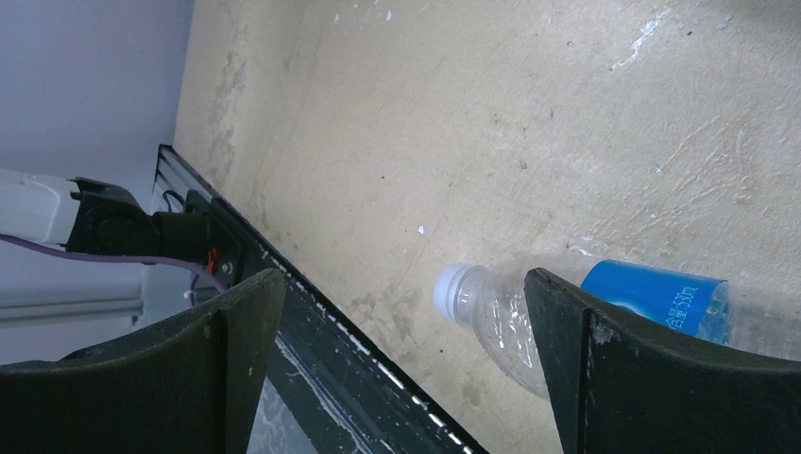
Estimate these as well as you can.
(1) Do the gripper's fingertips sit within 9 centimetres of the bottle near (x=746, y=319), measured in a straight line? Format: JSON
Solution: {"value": false}
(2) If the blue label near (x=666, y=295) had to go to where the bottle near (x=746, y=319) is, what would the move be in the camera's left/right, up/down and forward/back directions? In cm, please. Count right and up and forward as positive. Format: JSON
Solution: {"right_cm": 4.1, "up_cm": -1.2, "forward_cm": 1.5}
